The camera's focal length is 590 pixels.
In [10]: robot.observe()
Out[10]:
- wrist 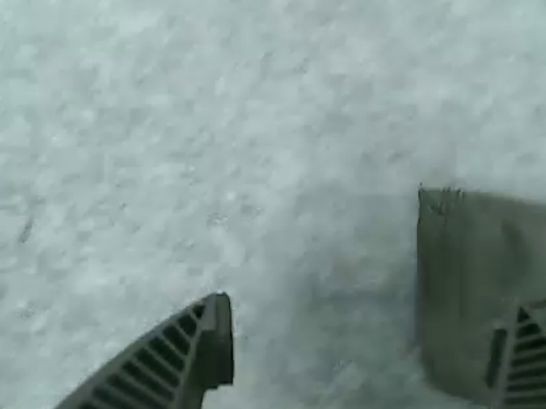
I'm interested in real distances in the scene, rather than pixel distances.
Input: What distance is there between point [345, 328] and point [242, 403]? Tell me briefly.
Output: 5.3 cm or so.
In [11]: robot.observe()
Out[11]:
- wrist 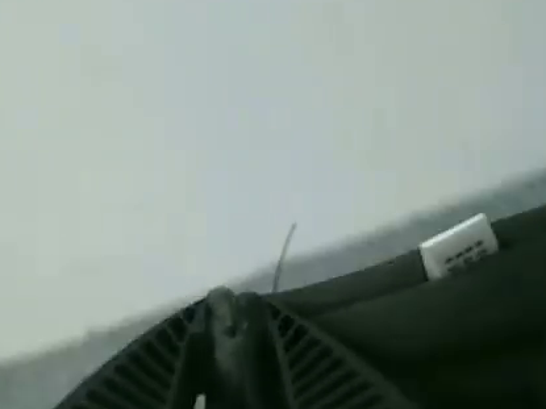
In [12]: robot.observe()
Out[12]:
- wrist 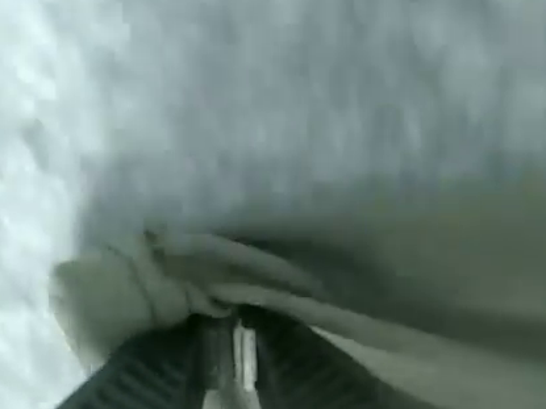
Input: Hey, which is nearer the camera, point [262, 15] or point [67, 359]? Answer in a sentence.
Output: It looks like point [262, 15] is nearer.
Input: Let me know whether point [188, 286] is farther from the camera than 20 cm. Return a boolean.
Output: false
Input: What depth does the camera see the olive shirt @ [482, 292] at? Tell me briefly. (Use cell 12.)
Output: Maybe 12.3 cm.
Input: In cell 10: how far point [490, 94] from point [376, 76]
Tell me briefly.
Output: Just about 5.8 cm.
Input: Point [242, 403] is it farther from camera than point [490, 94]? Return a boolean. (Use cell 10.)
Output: false
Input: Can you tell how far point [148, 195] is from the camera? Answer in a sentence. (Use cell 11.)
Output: I'd say 44.9 cm.
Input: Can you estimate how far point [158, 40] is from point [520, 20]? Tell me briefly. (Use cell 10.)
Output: Estimated: 19.5 cm.
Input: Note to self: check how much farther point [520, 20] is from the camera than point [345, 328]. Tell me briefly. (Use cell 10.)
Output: Around 7.6 cm, I think.
